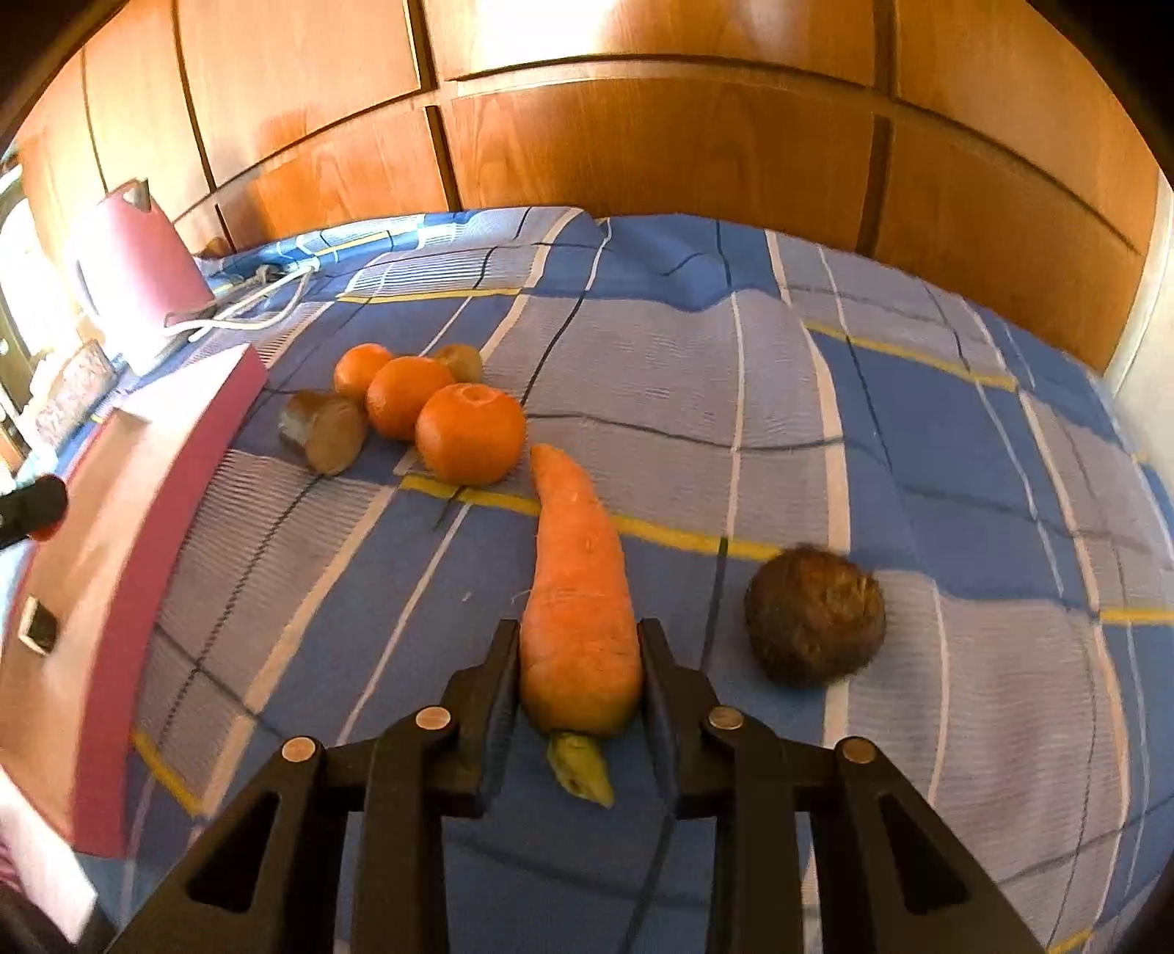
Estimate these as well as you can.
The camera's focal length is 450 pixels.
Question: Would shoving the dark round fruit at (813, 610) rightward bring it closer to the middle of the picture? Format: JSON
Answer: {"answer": "no"}

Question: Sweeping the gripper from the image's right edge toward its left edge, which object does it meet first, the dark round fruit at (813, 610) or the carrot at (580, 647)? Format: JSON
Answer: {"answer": "the dark round fruit"}

